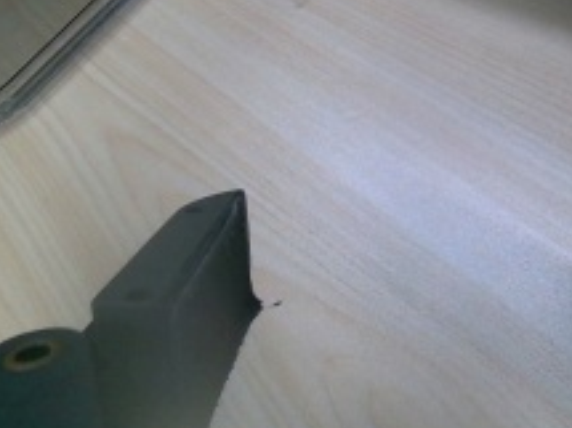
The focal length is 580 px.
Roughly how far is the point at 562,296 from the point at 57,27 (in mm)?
240

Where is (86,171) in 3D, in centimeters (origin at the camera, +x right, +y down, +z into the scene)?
(-6.7, -1.5, 21.4)

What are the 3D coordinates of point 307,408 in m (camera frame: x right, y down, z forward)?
(0.006, 0.045, 0.137)

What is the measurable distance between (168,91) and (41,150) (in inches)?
2.20

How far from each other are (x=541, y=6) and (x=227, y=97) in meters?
0.103

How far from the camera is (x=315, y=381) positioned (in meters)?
0.139

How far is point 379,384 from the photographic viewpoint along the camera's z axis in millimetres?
131

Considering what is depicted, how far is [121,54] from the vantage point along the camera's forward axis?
0.779 ft

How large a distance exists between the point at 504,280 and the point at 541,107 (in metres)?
0.047

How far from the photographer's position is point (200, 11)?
226 mm

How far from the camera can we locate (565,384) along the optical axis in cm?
11.1

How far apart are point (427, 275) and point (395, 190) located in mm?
26

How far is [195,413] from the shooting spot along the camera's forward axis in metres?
0.081

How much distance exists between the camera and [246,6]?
0.215 meters

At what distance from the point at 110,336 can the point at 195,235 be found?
0.020m

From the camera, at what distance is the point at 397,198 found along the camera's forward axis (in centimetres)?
14.9

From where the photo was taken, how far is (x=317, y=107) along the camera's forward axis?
17.6 cm

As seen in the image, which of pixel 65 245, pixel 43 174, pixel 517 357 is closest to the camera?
pixel 517 357

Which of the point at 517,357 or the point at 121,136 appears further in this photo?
the point at 121,136

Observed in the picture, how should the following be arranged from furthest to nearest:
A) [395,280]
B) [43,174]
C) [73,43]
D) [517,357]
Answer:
[73,43], [43,174], [395,280], [517,357]

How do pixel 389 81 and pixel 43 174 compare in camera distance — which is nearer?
pixel 389 81

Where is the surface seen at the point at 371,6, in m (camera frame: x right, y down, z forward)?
(0.028, -0.068, 0.184)

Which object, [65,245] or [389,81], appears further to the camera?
[65,245]
